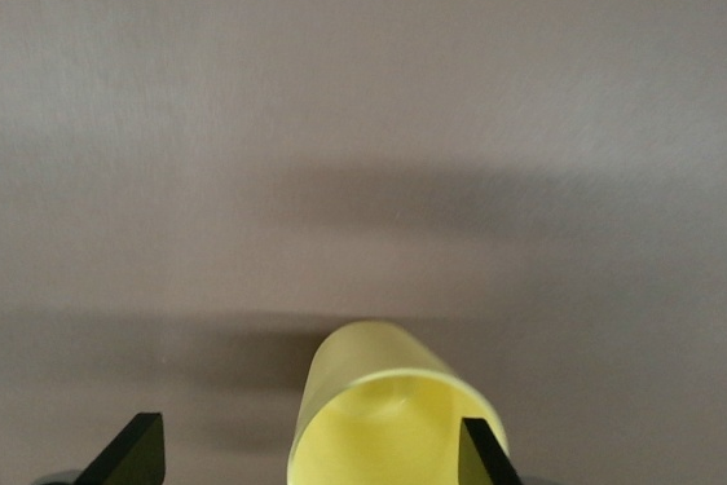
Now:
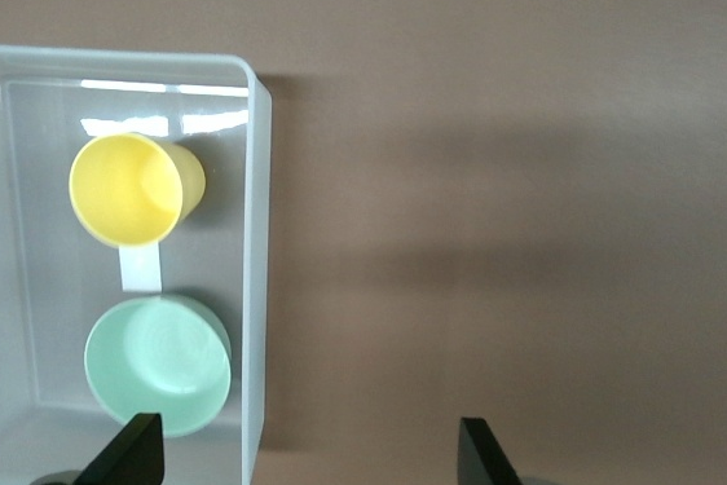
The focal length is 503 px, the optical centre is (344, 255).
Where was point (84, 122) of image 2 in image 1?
out of view
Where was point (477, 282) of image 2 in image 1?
[201, 277]
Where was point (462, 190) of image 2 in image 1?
[171, 106]
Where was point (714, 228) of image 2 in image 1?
[590, 213]
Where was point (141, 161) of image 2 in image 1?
out of view
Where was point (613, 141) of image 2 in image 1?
[437, 46]
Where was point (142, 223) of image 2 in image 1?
out of view
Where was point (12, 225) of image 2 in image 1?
out of view
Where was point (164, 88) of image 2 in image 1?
out of view
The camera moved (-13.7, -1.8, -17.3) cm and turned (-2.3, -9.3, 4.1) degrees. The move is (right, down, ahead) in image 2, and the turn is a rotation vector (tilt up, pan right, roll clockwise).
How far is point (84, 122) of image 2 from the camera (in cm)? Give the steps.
Match in image 1: out of view, so can't triangulate
Depth by eye ≈ 40.2 cm
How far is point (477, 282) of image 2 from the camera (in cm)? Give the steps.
Match in image 1: (201, 277)
Lens distortion: small
Corrected for the turn = (201, 277) rotated by (2.3, 9.3, -4.1) degrees = (287, 263)
Disparity in x = 287 − 477 = -190 px
Pixels from centre = 287 − 344 = -57 px
Depth = (focal length × move right − pixels from centre × move ahead) / disparity = (503 × (-13.7) − (-57) × (-17.3)) / (-190) = (-6891.1 − 986.1) / (-190) = -7877.2 / (-190) = 41.5 cm
